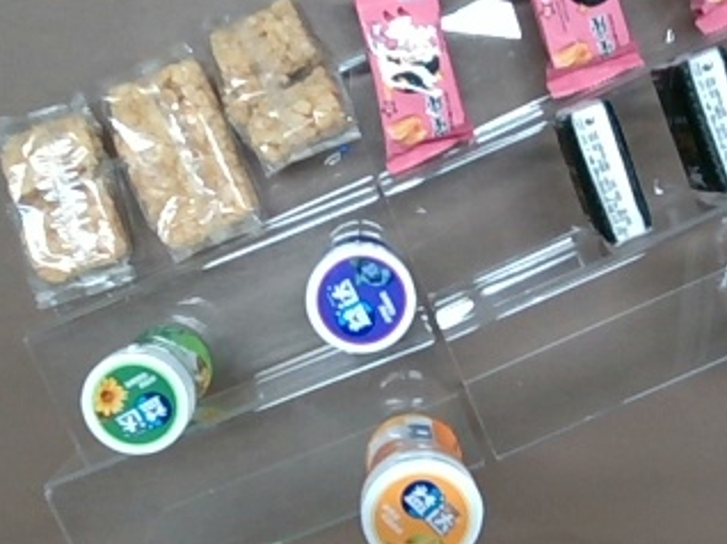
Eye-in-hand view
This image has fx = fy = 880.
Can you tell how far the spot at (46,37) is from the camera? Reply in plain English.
Roughly 59.9 cm from the viewpoint.
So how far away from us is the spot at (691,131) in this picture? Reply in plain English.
The depth is 46.9 cm.
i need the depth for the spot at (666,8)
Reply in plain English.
It's about 58.1 cm away.
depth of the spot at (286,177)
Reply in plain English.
Estimated at 60.0 cm.
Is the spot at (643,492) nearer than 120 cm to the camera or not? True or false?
true
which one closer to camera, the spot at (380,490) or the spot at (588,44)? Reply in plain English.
The spot at (380,490), by the look of it.
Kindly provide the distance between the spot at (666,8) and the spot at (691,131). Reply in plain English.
I'd say 15.1 cm.
